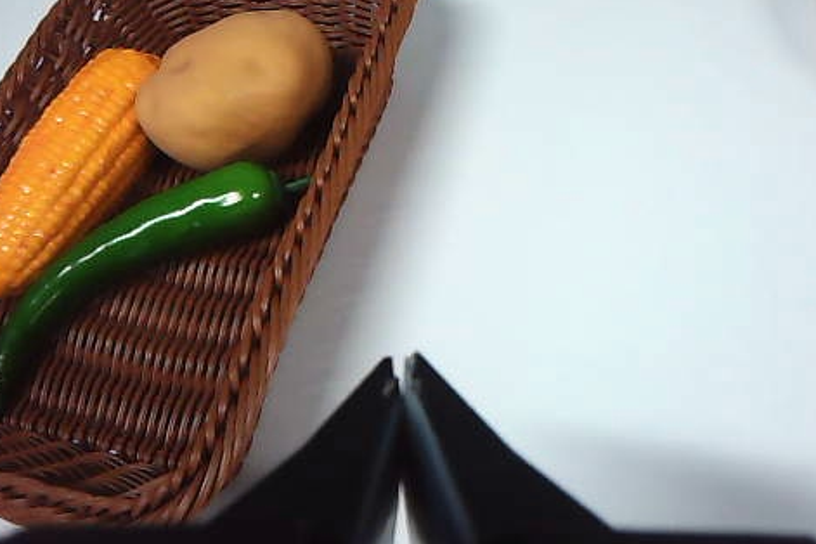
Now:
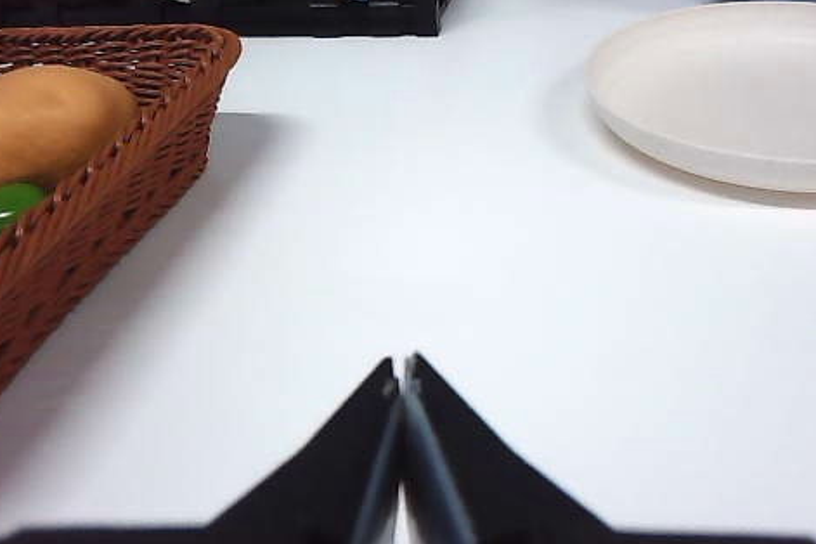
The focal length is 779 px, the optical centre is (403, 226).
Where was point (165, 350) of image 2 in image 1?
[403, 328]
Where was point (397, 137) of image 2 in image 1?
[594, 27]
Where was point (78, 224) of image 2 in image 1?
[319, 239]
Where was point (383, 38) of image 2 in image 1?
out of view
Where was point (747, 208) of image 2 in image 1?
out of view
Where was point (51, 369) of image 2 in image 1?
[305, 346]
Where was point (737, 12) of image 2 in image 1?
out of view
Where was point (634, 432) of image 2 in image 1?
out of view
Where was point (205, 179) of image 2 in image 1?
[394, 94]
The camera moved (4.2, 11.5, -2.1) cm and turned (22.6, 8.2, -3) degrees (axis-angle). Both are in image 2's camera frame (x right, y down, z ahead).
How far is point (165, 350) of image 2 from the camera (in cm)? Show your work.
In image 1: (403, 328)
Lens distortion: small
Without the rotation = (403, 328) rotated by (-22.6, -8.2, 3) degrees = (266, 677)
Parallax in y = 677 - 350 = 327 px
Pixels from centre = 677 - 226 = 451 px
Depth = (focal length * move down - pixels from centre * move ahead) / parallax = (779 * 11.5 - 451 * (-2.1)) / 327 = (8958.5 - (-947.1)) / 327 = 9905.6 / 327 = 30.3 cm
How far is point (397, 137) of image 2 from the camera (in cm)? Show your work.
In image 1: (594, 27)
Lens distortion: small
Without the rotation = (594, 27) rotated by (-22.6, -8.2, 3) degrees = (477, 348)
Parallax in y = 348 - 137 = 211 px
Pixels from centre = 348 - 226 = 122 px
Depth = (focal length * move down - pixels from centre * move ahead) / parallax = (779 * 11.5 - 122 * (-2.1)) / 211 = (8958.5 - (-256.2)) / 211 = 9214.7 / 211 = 43.7 cm
